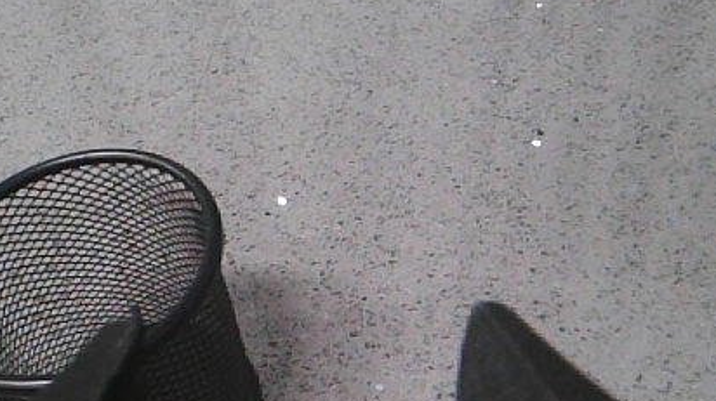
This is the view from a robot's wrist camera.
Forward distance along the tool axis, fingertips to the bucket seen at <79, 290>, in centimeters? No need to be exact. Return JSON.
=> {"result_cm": 18}
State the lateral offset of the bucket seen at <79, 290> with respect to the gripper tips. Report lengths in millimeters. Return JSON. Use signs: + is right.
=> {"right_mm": -81}
